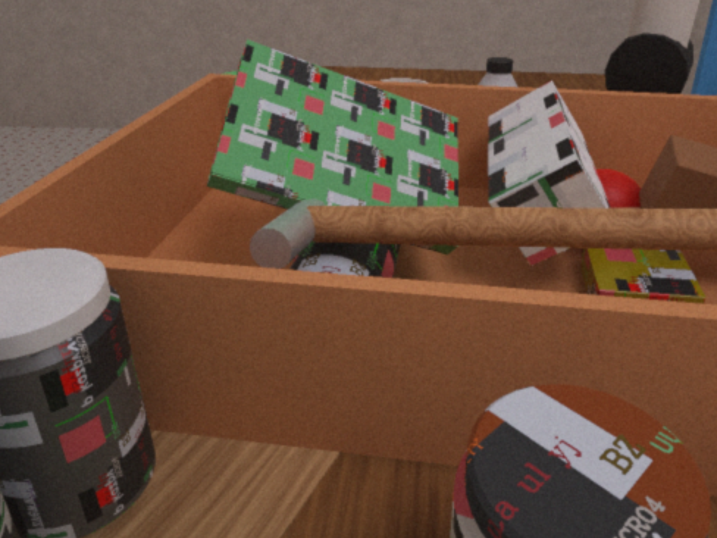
1. I'd like the distance from the camera to the point at (293, 213). (Unit: inches) Leave out the unit.
15.5
2. Which has more distance from the camera: the point at (653, 90) or the jar at (573, 526)?
point at (653, 90)
3. Please give distance of the jar at (573, 526) from the box at (541, 160). (Unit: inches) Leave out the unit.
12.8
4. Which lies at a shorter distance from the camera: the point at (354, 388) or the box at (541, 160)?
point at (354, 388)
5. Determine whether the point at (335, 219) is located at a distance greater than 7 inches from the camera.
Yes
6. Which one is more in the foreground, the point at (553, 184) or the point at (707, 81)?
point at (553, 184)
7. Report the depth value at the point at (63, 257). (Unit: inches) Leave out the unit.
12.6
8. How much distance lies between the point at (293, 213) and the point at (63, 257), point to point, in inches? Leave out the unit.
5.3
